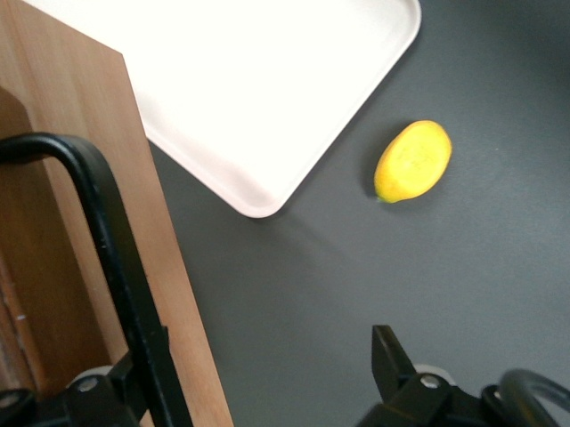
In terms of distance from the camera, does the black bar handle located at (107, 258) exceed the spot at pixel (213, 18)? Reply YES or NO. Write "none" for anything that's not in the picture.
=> NO
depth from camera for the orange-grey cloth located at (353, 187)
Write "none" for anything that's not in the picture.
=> none
